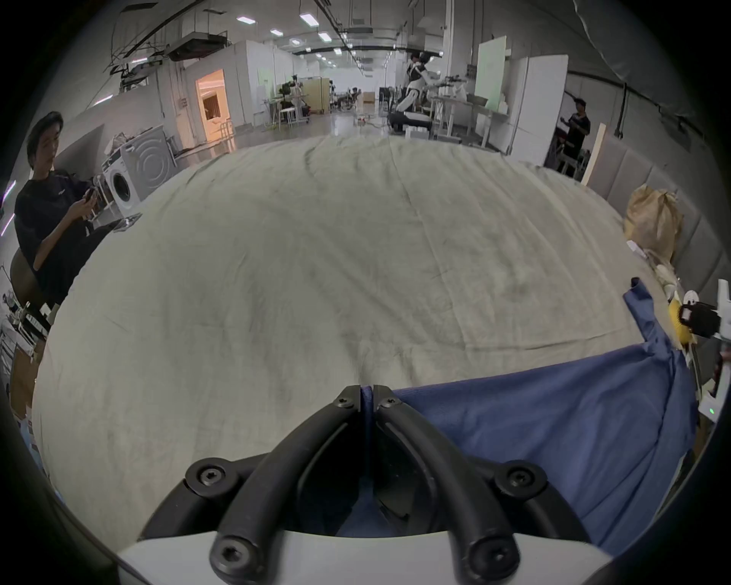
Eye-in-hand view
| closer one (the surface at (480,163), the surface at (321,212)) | the surface at (321,212) |
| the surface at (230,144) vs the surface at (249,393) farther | the surface at (230,144) |
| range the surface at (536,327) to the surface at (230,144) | 555.1 cm |
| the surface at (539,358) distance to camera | 14.5 cm |
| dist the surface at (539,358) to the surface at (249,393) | 23.7 cm |
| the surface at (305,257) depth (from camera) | 21.7 cm |
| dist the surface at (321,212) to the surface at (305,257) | 9.0 cm |
